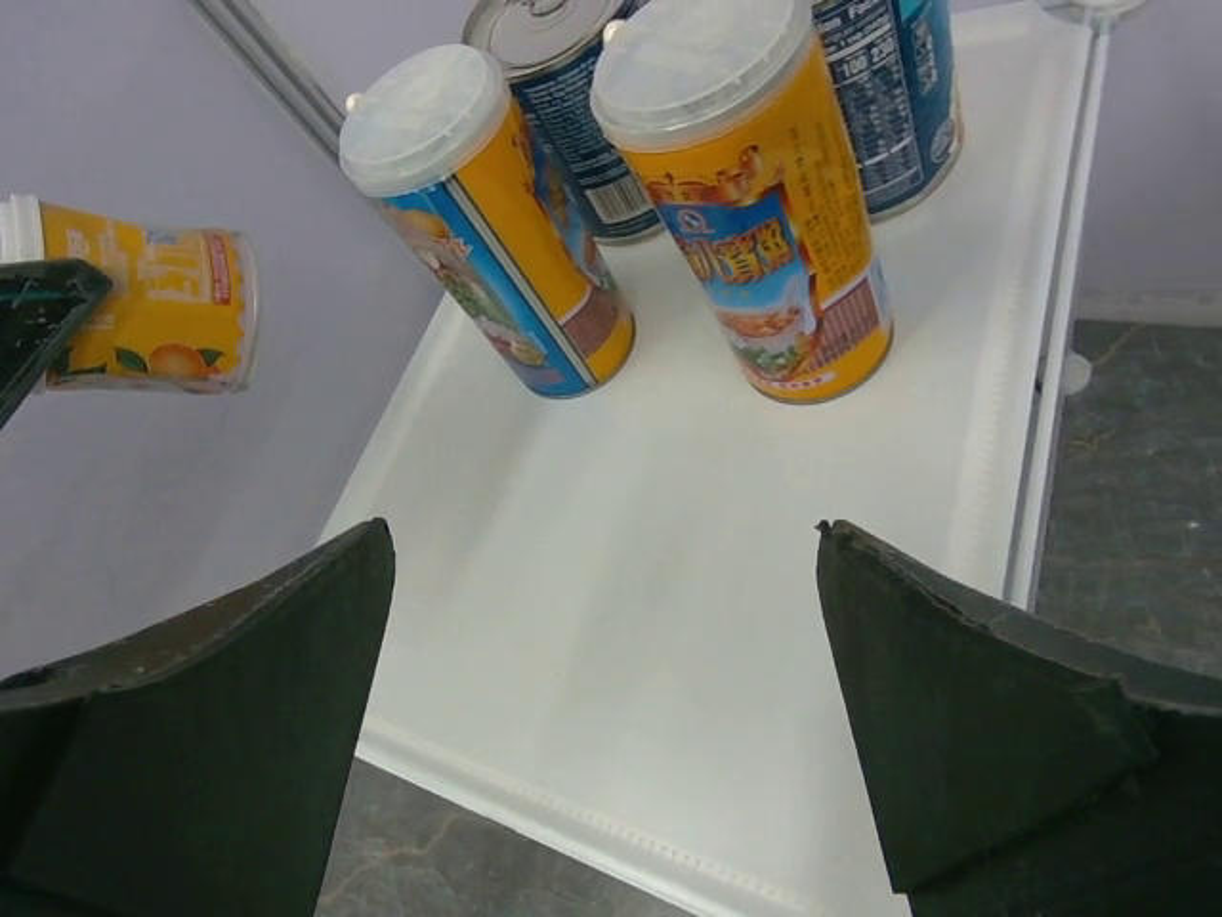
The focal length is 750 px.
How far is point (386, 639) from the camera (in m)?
0.327
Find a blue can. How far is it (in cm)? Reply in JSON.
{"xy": [888, 48], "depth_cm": 26.2}
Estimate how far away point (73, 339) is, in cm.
24.2
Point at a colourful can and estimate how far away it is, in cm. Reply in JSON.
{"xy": [715, 96], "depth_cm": 19.3}
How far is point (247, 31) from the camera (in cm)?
69.4
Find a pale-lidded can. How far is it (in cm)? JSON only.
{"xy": [545, 42], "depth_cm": 31.3}
